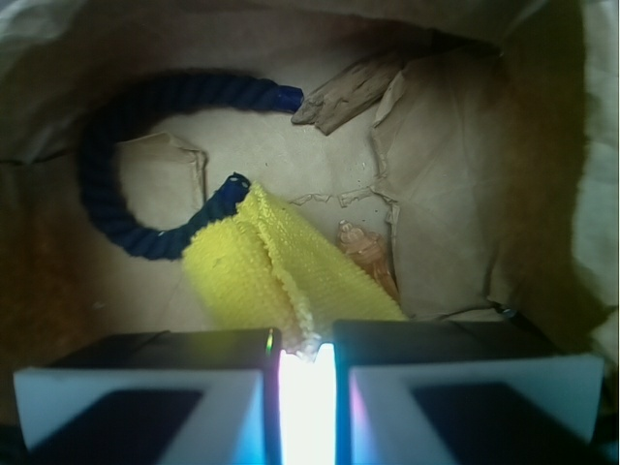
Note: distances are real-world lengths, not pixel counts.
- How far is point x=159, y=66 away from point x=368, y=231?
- 5.6 inches
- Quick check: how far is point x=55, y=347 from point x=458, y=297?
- 9.2 inches
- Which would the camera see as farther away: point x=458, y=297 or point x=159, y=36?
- point x=458, y=297
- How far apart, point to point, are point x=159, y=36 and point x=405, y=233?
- 6.4 inches
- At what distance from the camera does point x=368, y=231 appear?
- 7.3 inches
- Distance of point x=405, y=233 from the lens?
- 7.3 inches
